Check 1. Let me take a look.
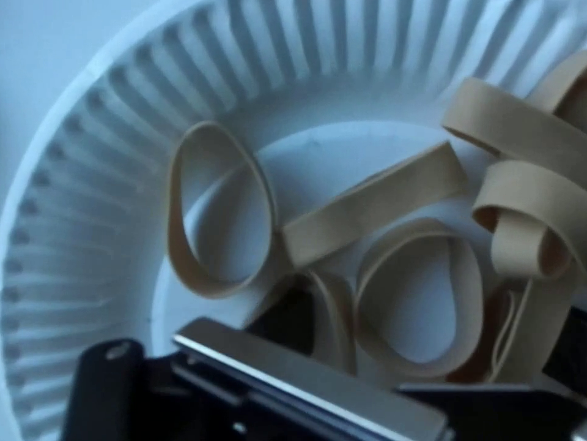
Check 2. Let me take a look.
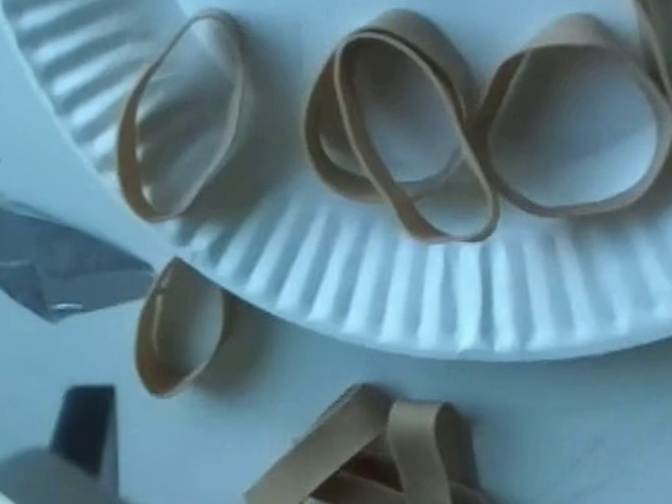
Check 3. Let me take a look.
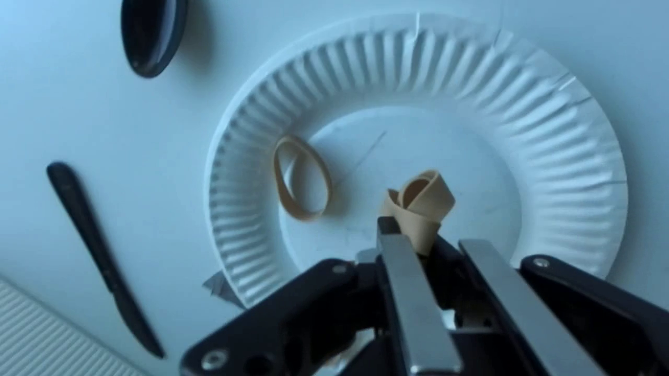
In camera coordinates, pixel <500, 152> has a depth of 19.8 centimeters.
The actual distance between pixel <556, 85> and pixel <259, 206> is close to 17.1 centimeters.
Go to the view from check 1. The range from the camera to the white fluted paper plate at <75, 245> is 14.1 centimeters.
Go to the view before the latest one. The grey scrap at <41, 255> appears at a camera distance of 31.9 centimeters.
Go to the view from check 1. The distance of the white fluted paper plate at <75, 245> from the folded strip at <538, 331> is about 13.5 centimeters.
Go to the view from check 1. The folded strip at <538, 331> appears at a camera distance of 11.6 centimeters.
